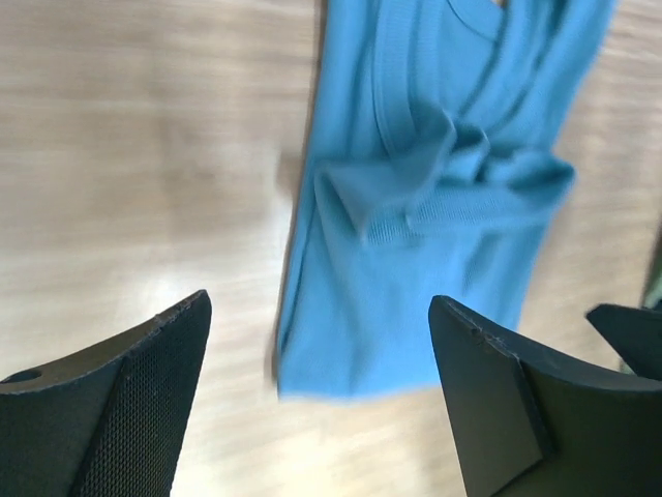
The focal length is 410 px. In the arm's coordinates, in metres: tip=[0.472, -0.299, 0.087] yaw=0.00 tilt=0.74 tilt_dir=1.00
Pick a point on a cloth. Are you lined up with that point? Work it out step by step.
Cloth: pixel (435, 185)
Spot straight below the gripper: (263, 253)
Offset right in the image ≈ 0.072 m
Offset up in the image ≈ 0.035 m
Image right, in the arm's axes = (cos(yaw), sin(yaw)) = (cos(0.00), sin(0.00)) = (1.000, 0.000)
Image up, in the arm's axes = (-sin(yaw), cos(yaw)) = (0.000, 1.000)
Move = offset right · image right + offset up · image up = 0.072 · (1.000, 0.000) + 0.035 · (0.000, 1.000) = (0.072, 0.035) m
Target = tip + move = (0.472, -0.299) + (0.072, 0.035) = (0.544, -0.264) m
Length of the move = √(0.072² + 0.035²) = 0.080 m
Lined up (within 0.02 m)? 0.080 ≥ 0.02, so no
